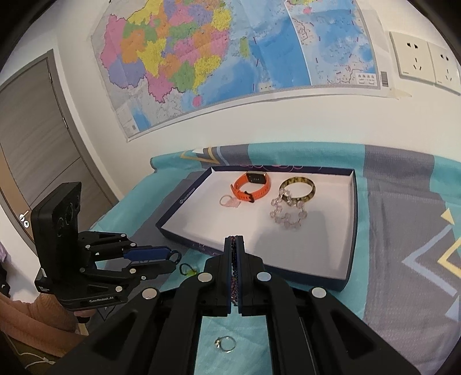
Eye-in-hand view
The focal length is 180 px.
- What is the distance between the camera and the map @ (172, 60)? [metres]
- Its depth is about 0.332 metres.
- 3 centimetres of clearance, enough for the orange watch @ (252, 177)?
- No.
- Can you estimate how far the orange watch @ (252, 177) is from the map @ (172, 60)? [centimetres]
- 37.0 centimetres or so.
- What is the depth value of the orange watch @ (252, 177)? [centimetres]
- Close to 32.9 centimetres.
